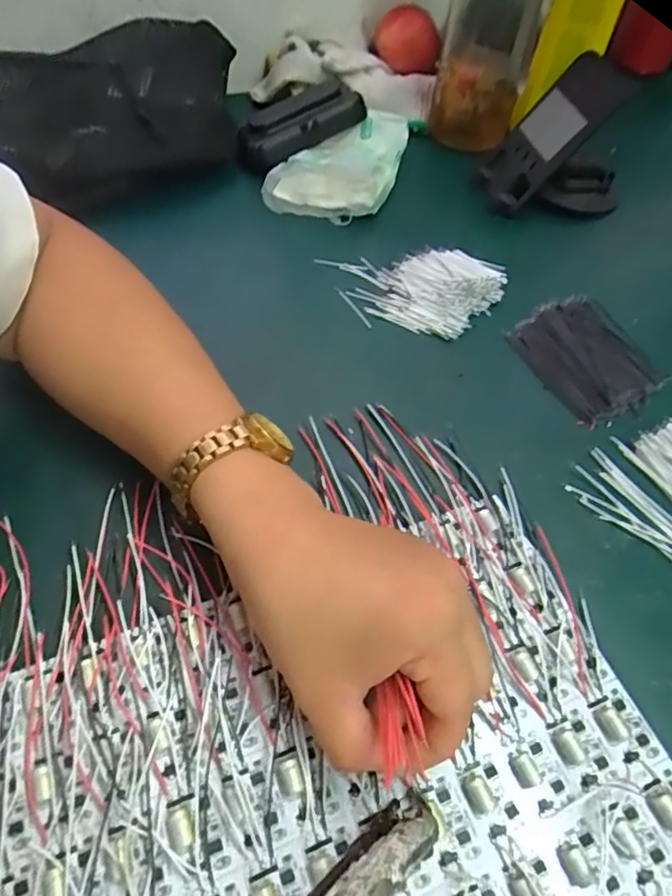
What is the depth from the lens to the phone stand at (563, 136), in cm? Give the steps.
Edges: (491, 205), (638, 79)
Real span parallel to the image plane: about 14.5 cm
Apparent span = sqrt((638 - 491)^2 + (205 - 79)^2) = 194 px
Focal length: about 580 px
Distance from the camera = focal length * real span / apparent span = 580 * 14.5 / 194 = 43.4 cm
